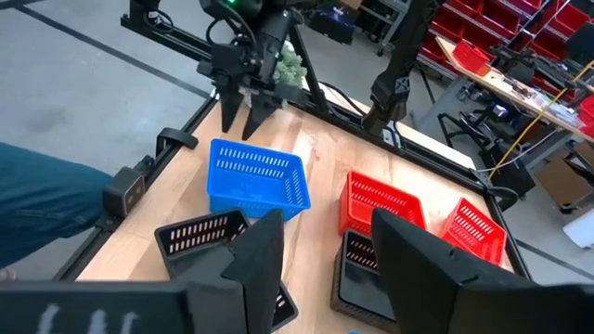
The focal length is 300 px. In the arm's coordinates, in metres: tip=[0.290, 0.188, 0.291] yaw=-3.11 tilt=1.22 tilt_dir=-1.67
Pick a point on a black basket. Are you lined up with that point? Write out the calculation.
Black basket: pixel (187, 237)
Going straight down, the gripper lands: below the image
Error right in the image ≈ -0.066 m
Error up in the image ≈ 0.149 m
Image right, in the arm's axes = (cos(yaw), sin(yaw)) = (cos(-3.11), sin(-3.11)) = (-1.000, -0.032)
Image up, in the arm's axes = (-sin(yaw), cos(yaw)) = (0.032, -1.000)
Move = error right * image right + error up * image up = -0.066 * (-1.000, -0.032) + 0.149 * (0.032, -1.000) = (0.071, -0.147) m
New position = tip + move = (0.290, 0.188) + (0.071, -0.147) = (0.361, 0.041) m
Distance to move = sqrt(0.071^2 + (-0.147)^2) = 0.163 m
Lined up (within 0.02 m)? 0.163 >= 0.02, so no
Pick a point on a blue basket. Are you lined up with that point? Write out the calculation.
Blue basket: pixel (256, 174)
Going straight down, the gripper lands: below the image
Error right in the image ≈ 0.010 m
Error up in the image ≈ 0.312 m
Image right, in the arm's axes = (cos(yaw), sin(yaw)) = (cos(-3.11), sin(-3.11)) = (-1.000, -0.032)
Image up, in the arm's axes = (-sin(yaw), cos(yaw)) = (0.032, -1.000)
Move = error right * image right + error up * image up = 0.010 * (-1.000, -0.032) + 0.312 * (0.032, -1.000) = (0.000, -0.312) m
New position = tip + move = (0.290, 0.188) + (0.000, -0.312) = (0.290, -0.124) m
Distance to move = sqrt(0.000^2 + (-0.312)^2) = 0.312 m
Lined up (within 0.02 m)? 0.312 >= 0.02, so no
